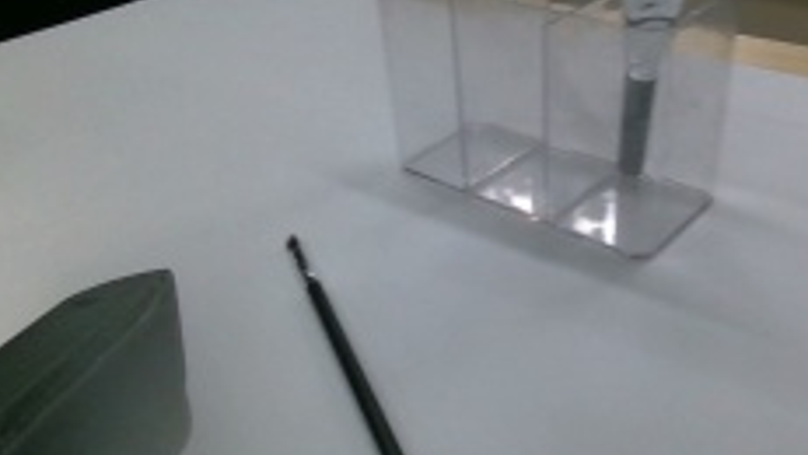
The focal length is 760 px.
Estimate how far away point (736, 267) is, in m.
0.267
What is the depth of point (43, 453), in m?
0.063
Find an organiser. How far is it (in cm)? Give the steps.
Pixel: (477, 71)
Edge pixels: (390, 65), (724, 99)
Apparent size = √((724 - 390)² + (99 - 65)²) = 336 px
Physical size ≈ 13.0 cm
Depth = focal length × physical size / apparent size = 760 × 13.0 / 336 = 29.4 cm
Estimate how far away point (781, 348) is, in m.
0.232
